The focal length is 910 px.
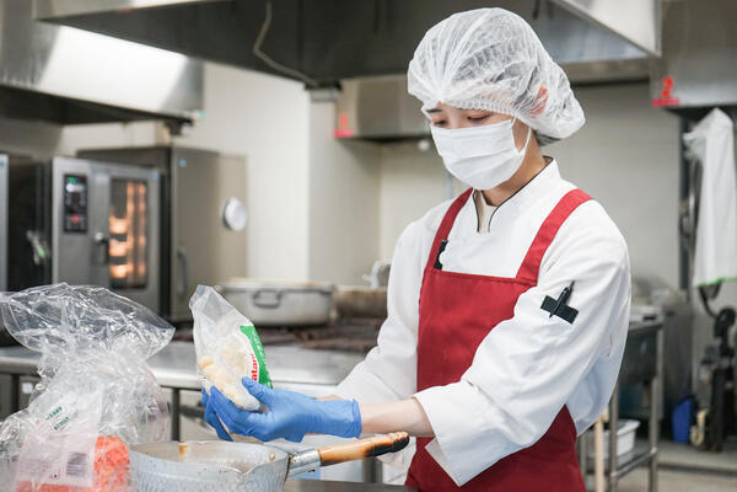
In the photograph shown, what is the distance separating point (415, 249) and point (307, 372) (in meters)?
0.87

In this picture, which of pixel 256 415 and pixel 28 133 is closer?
pixel 256 415

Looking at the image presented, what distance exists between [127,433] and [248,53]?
1726 millimetres

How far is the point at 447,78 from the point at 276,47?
1.43 m

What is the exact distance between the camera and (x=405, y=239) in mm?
1784

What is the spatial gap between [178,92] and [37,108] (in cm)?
88

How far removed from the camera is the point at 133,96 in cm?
440

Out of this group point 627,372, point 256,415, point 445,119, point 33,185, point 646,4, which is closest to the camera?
point 256,415

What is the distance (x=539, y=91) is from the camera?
1.62 m

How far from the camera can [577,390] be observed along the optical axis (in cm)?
155

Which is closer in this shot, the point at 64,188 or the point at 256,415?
the point at 256,415

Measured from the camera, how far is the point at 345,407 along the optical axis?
1.37 meters

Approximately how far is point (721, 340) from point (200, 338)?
14.9 ft

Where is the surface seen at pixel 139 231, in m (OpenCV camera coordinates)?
(-1.25, -0.08, 4.98)

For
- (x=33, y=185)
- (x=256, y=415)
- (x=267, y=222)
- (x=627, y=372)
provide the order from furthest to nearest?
(x=267, y=222) → (x=33, y=185) → (x=627, y=372) → (x=256, y=415)

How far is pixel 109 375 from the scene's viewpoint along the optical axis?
1.33m

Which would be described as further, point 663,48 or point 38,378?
point 663,48

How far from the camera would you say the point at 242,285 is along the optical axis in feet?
11.5

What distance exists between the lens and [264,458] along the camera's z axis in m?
1.24

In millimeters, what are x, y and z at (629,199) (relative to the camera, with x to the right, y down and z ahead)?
(1687, -298, 5875)

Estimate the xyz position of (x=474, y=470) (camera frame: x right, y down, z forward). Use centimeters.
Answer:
(17, 36, 147)

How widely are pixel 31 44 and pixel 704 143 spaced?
3.56m

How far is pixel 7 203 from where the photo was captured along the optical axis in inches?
166
